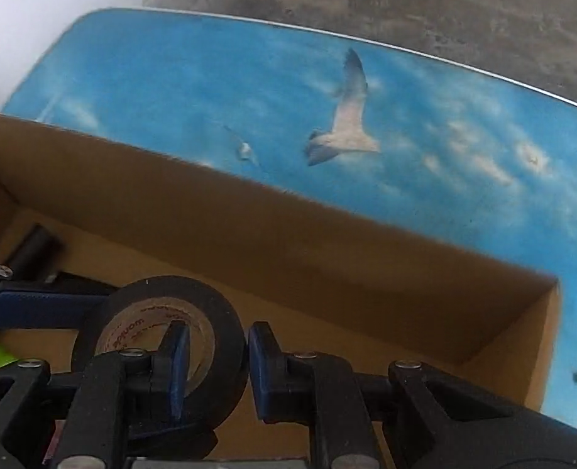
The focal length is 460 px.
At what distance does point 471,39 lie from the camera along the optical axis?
94.6cm

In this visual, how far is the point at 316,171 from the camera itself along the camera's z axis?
28.3 centimetres

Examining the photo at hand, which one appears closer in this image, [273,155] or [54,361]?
[54,361]

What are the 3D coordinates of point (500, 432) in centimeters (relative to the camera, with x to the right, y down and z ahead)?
(3.4, 3.1, 6.4)

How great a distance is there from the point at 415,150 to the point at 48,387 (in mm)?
252

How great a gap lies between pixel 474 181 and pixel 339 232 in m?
0.16

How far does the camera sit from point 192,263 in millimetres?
232

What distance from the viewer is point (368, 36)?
97.6 cm

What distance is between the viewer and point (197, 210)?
0.576 ft

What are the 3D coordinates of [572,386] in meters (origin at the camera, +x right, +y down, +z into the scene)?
(0.152, 0.079, 0.206)

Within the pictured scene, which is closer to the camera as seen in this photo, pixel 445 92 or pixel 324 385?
pixel 324 385

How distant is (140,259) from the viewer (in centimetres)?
25.5

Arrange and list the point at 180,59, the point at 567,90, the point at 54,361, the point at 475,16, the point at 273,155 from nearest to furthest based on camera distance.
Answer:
1. the point at 54,361
2. the point at 273,155
3. the point at 180,59
4. the point at 567,90
5. the point at 475,16

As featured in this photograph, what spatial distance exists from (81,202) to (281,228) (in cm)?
12.1

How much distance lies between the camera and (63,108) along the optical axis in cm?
33.1

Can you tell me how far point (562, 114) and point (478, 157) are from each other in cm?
8.3

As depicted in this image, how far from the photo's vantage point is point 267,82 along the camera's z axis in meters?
0.32

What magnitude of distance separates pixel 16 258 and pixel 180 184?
0.490 feet

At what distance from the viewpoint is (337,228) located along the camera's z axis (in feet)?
0.48

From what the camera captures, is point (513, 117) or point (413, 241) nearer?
point (413, 241)

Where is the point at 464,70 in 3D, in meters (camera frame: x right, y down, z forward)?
(0.130, -0.115, 0.308)

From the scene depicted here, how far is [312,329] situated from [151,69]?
239 millimetres

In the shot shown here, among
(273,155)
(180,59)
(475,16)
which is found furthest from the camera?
(475,16)
